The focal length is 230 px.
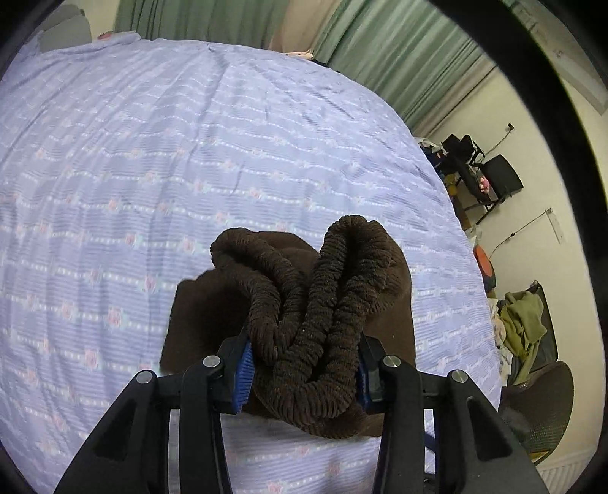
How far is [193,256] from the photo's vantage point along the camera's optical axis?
28.6 cm

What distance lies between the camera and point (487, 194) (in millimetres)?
1630

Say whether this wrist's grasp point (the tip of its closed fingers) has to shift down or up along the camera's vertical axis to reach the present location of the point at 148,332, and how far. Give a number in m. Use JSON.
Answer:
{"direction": "down", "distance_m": 0.055}

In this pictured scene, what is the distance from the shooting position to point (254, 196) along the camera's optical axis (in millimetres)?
367

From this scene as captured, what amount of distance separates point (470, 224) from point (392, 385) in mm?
2519

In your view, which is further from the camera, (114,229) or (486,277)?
(486,277)

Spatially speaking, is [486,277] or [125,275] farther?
[486,277]

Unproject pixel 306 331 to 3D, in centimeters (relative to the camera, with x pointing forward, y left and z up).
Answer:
(9.1, -0.3, -3.0)

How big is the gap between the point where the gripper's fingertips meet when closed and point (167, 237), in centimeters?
24.2

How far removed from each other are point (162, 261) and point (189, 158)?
194 mm

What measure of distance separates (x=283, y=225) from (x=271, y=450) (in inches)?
12.96

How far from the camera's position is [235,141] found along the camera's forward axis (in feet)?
1.334

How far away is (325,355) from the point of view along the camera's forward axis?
0.284ft

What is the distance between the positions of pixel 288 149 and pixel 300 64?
81.3 cm

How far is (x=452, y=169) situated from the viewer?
1.897 meters

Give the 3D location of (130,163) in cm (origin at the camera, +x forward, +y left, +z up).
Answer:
(29.8, 28.7, 15.9)

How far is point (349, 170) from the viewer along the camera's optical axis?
0.515 m

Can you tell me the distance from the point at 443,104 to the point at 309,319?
283.6 centimetres

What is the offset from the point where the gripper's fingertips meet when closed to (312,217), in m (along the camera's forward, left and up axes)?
(0.271, -0.023, 0.102)

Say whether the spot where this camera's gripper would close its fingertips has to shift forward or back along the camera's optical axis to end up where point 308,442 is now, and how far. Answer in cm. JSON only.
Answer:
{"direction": "forward", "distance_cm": 10.6}

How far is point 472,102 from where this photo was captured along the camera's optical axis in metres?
1.635

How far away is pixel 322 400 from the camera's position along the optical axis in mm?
75

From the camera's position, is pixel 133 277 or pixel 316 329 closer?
pixel 316 329

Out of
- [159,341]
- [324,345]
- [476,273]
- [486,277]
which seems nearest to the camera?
[324,345]

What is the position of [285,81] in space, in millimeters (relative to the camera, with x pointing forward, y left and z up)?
(652, 49, 614)

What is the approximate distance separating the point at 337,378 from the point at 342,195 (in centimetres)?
42.8

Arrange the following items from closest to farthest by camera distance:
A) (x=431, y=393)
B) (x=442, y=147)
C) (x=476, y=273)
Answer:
1. (x=431, y=393)
2. (x=476, y=273)
3. (x=442, y=147)
